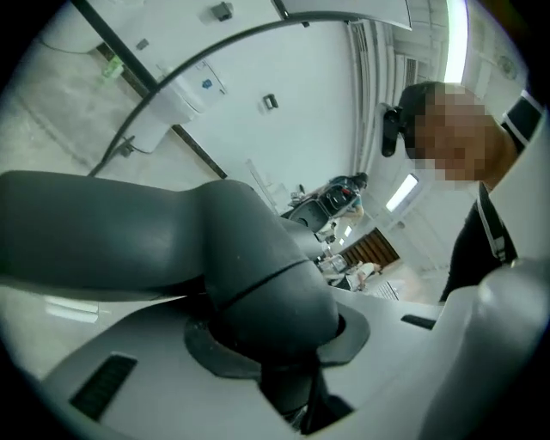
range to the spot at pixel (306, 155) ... 210.5 cm
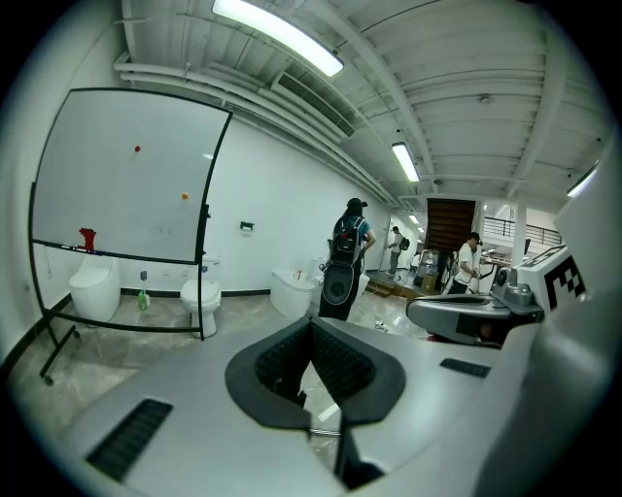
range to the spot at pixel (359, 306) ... 255.4 cm
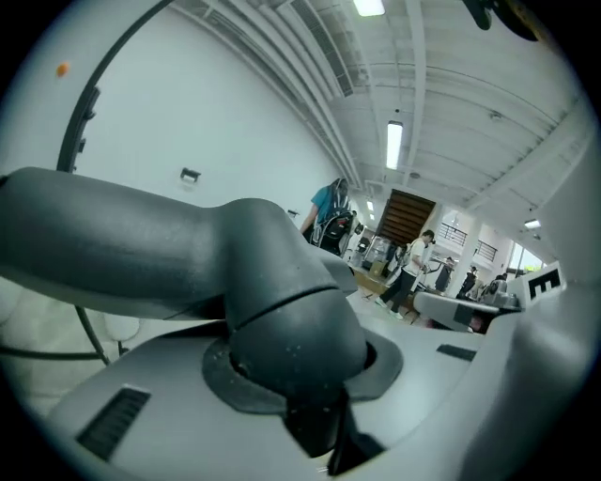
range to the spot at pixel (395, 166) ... 219.9 cm
